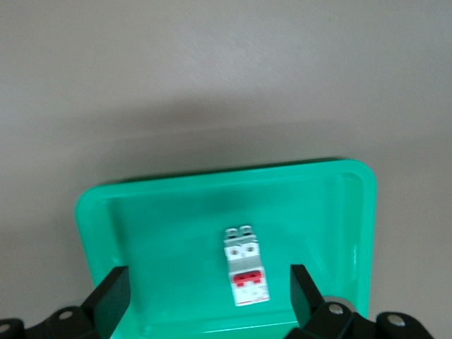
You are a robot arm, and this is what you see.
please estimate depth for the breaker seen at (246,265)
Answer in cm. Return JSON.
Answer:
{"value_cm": 28.8}
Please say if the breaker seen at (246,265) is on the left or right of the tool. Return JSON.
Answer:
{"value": "right"}
